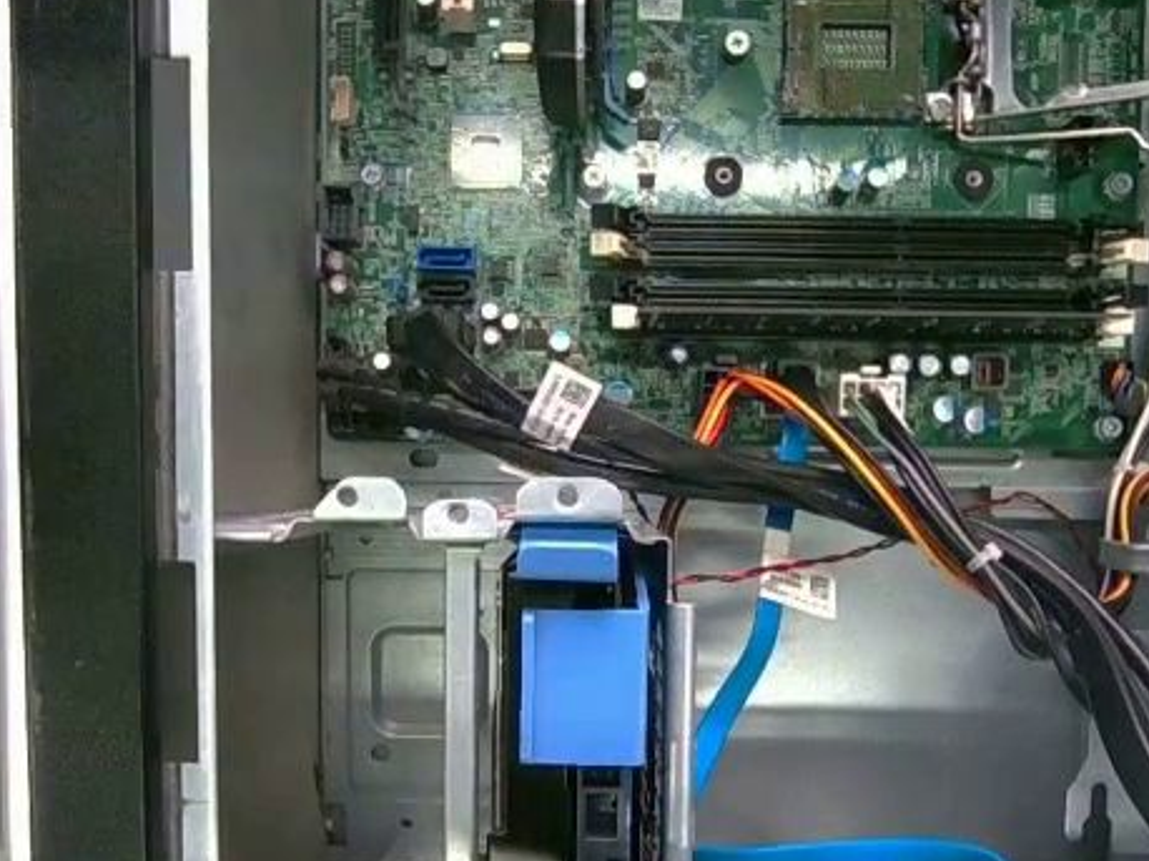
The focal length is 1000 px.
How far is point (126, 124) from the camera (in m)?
0.15
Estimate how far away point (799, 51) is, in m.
0.30
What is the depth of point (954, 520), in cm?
25.0
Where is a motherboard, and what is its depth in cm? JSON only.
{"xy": [663, 154], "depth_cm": 30.0}
